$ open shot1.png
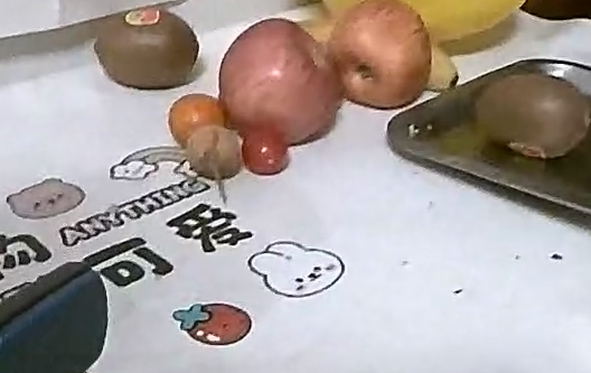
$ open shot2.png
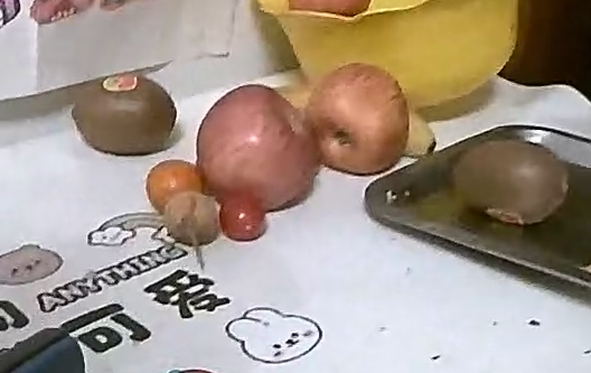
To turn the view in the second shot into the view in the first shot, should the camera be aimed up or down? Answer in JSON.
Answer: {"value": "down"}
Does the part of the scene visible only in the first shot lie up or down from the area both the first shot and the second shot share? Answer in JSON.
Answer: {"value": "down"}
